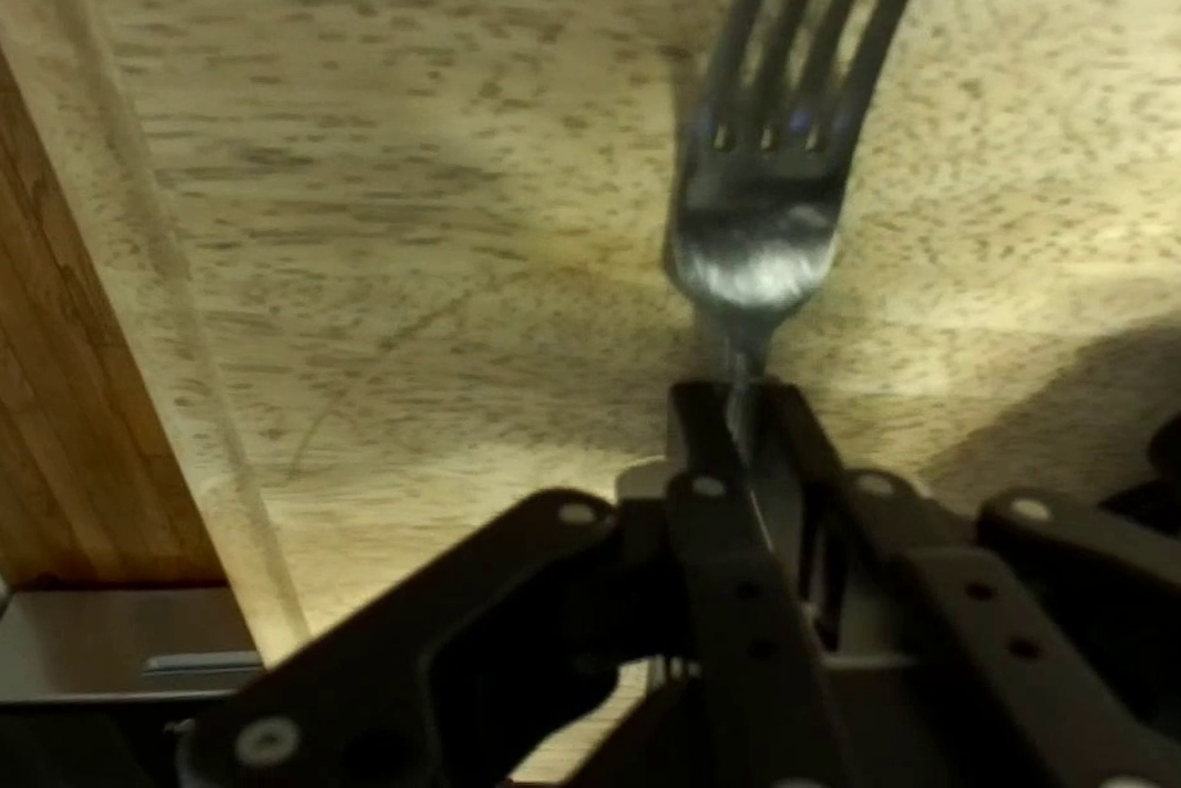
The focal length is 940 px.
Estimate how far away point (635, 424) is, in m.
0.176
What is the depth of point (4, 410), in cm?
140.2
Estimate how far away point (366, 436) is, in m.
0.177
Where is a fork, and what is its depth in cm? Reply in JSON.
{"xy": [772, 131], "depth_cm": 13.5}
